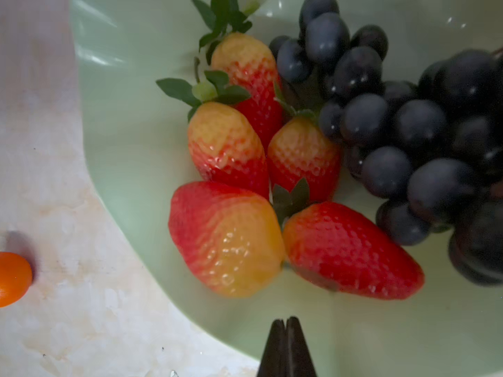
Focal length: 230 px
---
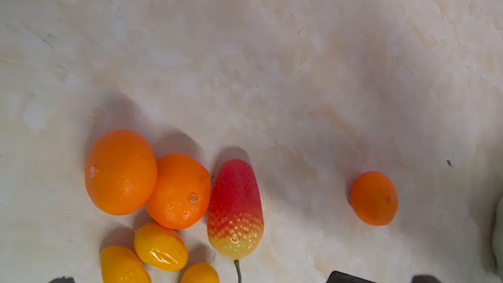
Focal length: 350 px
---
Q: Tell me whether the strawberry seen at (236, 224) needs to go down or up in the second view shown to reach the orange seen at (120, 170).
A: up
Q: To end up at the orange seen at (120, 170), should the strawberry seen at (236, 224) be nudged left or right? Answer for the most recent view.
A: left
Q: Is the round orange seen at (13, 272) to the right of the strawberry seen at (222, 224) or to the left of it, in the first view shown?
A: left
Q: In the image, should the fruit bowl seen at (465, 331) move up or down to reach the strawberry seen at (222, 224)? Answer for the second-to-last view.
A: up
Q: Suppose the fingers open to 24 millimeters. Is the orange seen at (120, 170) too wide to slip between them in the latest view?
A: yes
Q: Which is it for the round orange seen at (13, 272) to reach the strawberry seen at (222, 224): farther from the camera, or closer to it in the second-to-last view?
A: closer
